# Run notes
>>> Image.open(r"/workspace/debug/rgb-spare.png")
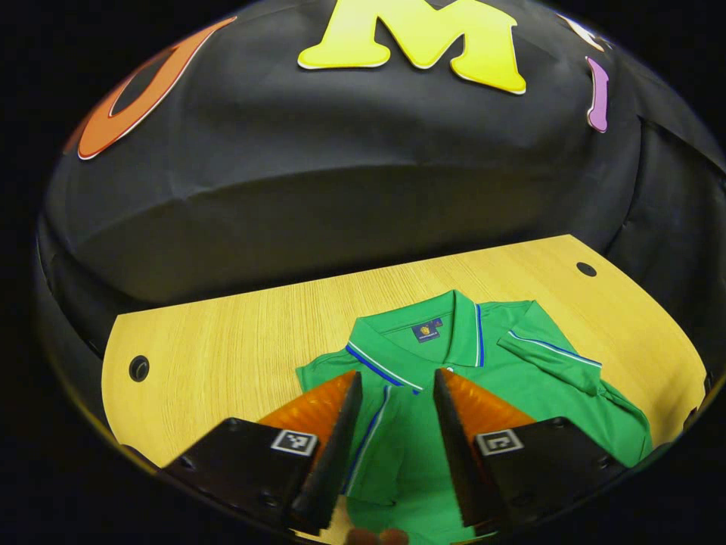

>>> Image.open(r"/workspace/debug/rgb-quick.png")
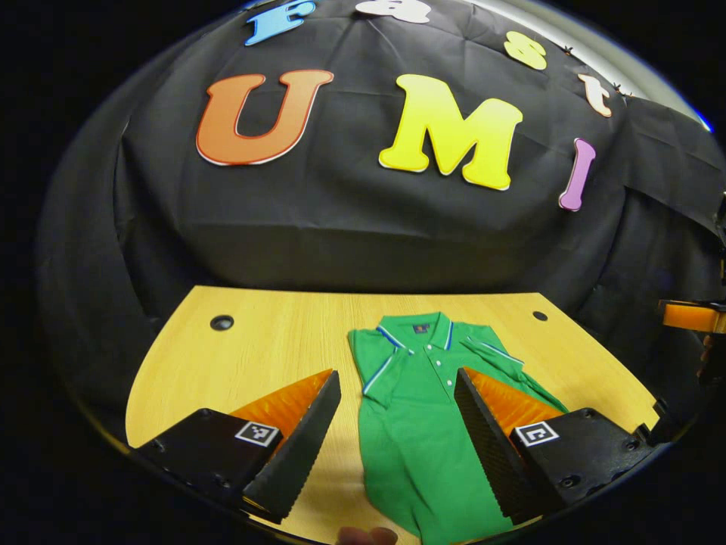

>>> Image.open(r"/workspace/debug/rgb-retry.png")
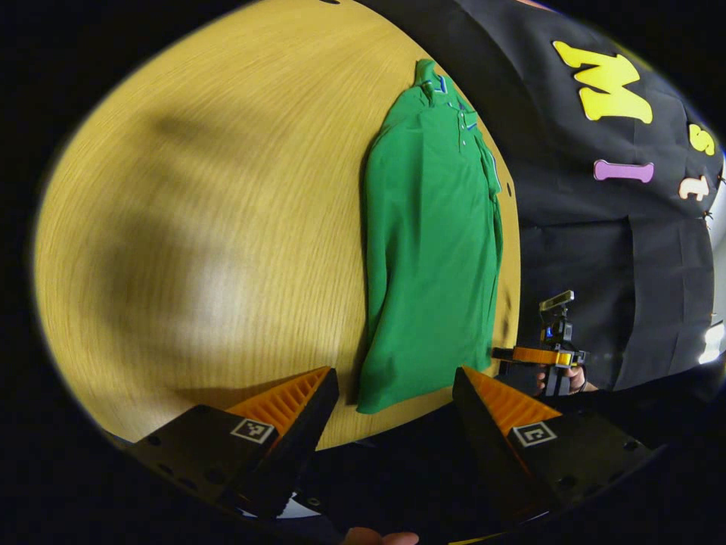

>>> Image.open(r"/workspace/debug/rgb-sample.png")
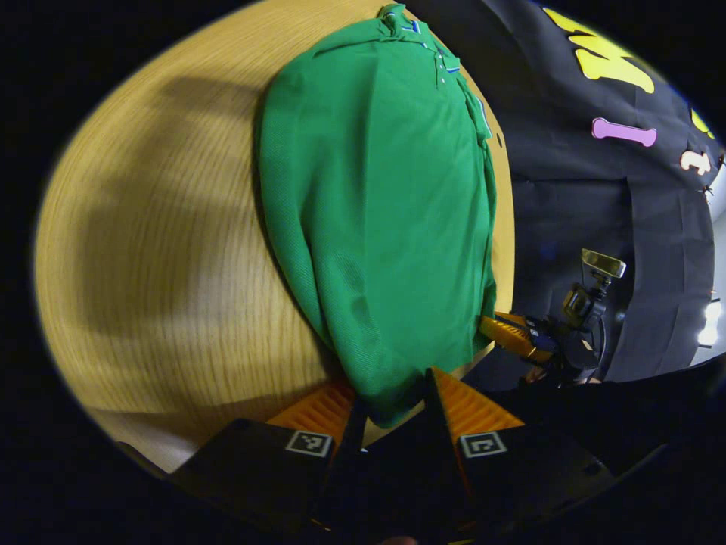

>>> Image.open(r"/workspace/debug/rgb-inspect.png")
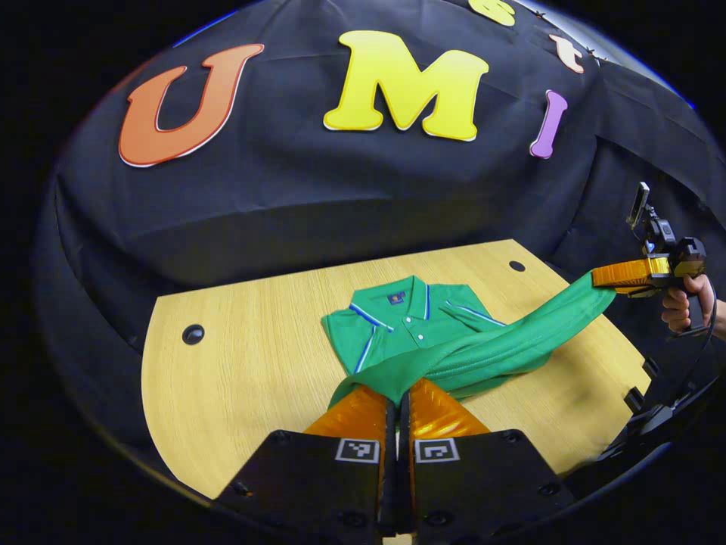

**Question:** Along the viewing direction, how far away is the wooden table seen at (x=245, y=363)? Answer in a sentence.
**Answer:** The distance between the lens and the wooden table seen at (x=245, y=363) is 0.363 m.

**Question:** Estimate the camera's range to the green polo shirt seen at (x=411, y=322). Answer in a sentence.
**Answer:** The green polo shirt seen at (x=411, y=322) sits 0.444 m from the camera.

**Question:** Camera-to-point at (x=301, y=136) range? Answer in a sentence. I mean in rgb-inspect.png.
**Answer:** Relative to the camera, the point at (x=301, y=136) sits at a depth of 0.366 m.

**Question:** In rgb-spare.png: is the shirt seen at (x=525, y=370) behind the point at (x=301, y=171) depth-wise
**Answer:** No.

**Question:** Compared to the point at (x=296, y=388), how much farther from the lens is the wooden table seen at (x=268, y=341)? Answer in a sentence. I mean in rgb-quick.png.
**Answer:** Along the optical axis, the wooden table seen at (x=268, y=341) is offset behind the point at (x=296, y=388) by 0.304 m.

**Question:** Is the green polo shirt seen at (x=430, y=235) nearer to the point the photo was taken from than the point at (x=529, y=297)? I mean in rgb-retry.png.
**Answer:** Yes.

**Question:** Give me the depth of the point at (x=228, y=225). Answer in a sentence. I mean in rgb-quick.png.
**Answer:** Along the camera's viewing axis, the point at (x=228, y=225) is 0.481 m out.

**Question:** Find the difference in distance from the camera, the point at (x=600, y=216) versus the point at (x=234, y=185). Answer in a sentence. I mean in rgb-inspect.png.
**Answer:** Relative to the point at (x=234, y=185), the point at (x=600, y=216) is further back by 0.198 m.

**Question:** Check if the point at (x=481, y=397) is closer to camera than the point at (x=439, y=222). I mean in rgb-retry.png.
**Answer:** Yes.

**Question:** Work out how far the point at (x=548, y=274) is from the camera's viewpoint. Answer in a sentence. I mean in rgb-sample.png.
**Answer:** The depth of the point at (x=548, y=274) is 0.909 m.

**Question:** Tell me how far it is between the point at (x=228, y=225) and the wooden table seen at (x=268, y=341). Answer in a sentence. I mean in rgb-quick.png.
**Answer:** The direct distance between the point at (x=228, y=225) and the wooden table seen at (x=268, y=341) works out to 0.301 m.

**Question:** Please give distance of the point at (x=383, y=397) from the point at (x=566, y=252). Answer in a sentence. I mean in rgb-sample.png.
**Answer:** The point at (x=383, y=397) and the point at (x=566, y=252) sit about 1.213 m from each other.

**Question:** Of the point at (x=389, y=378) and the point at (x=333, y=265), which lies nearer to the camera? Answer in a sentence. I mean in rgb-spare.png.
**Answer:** Between the point at (x=389, y=378) and the point at (x=333, y=265), the lens is nearest to the point at (x=389, y=378).

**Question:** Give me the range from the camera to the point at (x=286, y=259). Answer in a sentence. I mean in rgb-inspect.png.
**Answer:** The distance between the lens and the point at (x=286, y=259) is 0.530 m.

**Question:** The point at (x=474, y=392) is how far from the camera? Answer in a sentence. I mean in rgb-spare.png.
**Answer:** In camera coordinates, the point at (x=474, y=392) has a depth of 0.103 m.

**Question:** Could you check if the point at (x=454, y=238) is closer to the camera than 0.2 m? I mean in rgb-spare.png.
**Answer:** No.

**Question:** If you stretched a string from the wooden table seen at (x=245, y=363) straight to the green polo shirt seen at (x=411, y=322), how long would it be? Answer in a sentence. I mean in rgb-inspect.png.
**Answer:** The distance of the wooden table seen at (x=245, y=363) from the green polo shirt seen at (x=411, y=322) is about 0.322 m.

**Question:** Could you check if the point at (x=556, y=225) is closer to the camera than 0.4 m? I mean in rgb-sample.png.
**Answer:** No.

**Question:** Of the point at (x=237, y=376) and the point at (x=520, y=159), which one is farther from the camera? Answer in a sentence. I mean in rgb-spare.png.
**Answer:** Between the point at (x=237, y=376) and the point at (x=520, y=159), the one that lies farther from the camera is the point at (x=520, y=159).

